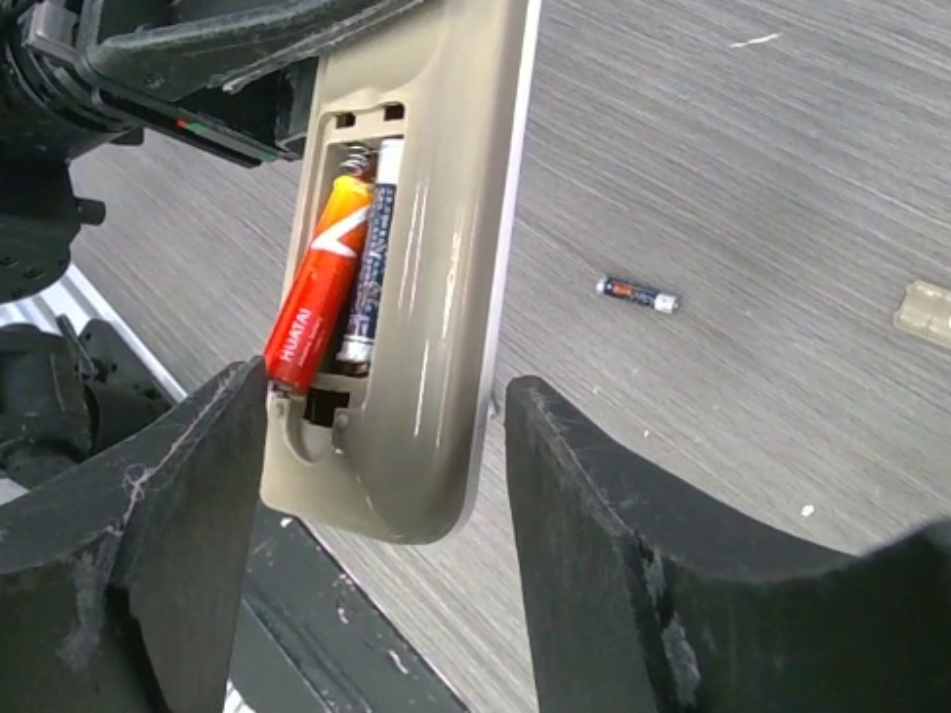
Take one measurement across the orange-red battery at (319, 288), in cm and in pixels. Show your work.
True size ≈ 4.7 cm
Edges: (282, 389), (369, 157)
Size in the image = √((369 − 282)² + (389 − 157)²) = 248 px
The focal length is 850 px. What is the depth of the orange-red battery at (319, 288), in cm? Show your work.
Distance from the camera = focal length × true size ÷ size in the image = 850 × 4.7 ÷ 248 = 16.1 cm
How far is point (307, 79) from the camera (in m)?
0.205
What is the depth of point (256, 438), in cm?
13.8
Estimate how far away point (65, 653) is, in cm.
6.1
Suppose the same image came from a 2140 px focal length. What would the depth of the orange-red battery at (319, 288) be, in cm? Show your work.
Distance from the camera = focal length × true size ÷ size in the image = 2140 × 4.7 ÷ 248 = 40.6 cm
